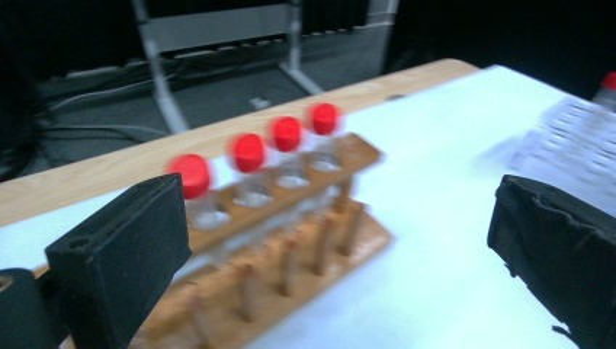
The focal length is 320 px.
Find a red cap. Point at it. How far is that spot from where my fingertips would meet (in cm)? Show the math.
Where the fingertips would meet: pixel (334, 195), depth ≈ 11.4 cm
Red cap: pixel (189, 165), depth ≈ 16.3 cm
Ahead = object depth − fingertip depth = 16.3 − 11.4 = 4.9 cm
Right of the fingertips ≈ -7.1 cm
Down from the fingertips ≈ -1.3 cm
Total distance = √(ahead² + right² + down²) = √(4.9² + (-7.1)² + (-1.3)²) = 8.7 cm
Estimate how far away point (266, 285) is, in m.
0.230
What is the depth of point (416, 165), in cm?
37.0
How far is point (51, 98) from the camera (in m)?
1.570
